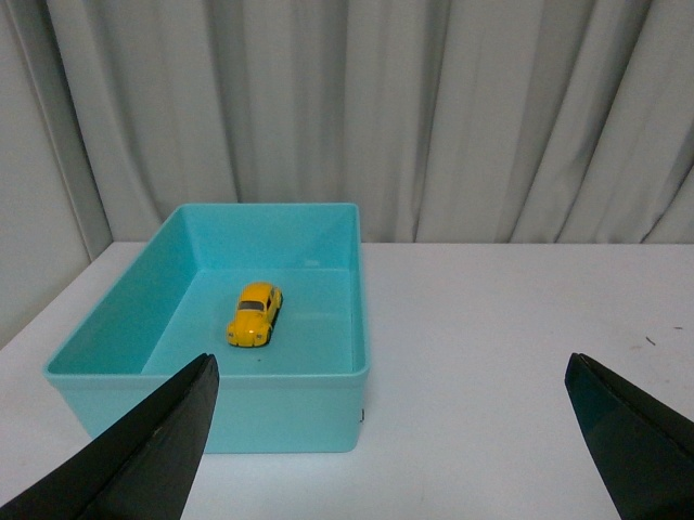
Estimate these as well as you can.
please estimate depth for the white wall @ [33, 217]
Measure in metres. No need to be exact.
0.53 meters

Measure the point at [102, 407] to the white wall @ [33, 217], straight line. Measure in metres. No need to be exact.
0.34 meters

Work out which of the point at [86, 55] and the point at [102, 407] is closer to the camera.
The point at [102, 407]

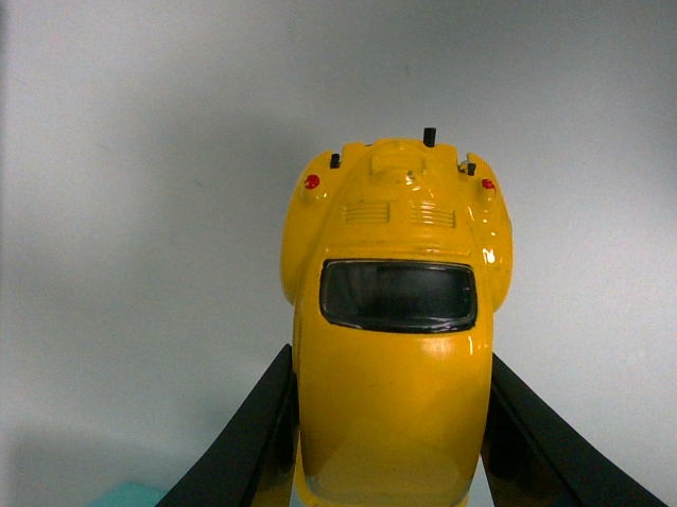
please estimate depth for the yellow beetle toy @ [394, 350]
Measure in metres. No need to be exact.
0.07 meters

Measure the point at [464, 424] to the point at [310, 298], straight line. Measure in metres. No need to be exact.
0.04 meters

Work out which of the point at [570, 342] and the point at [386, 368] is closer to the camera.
The point at [386, 368]

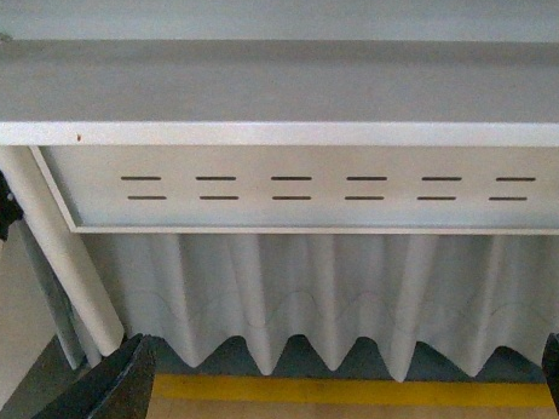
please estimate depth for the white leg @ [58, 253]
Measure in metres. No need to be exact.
0.55 meters

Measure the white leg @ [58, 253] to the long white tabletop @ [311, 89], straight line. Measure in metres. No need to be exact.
0.34 meters

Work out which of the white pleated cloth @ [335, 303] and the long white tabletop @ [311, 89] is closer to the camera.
The long white tabletop

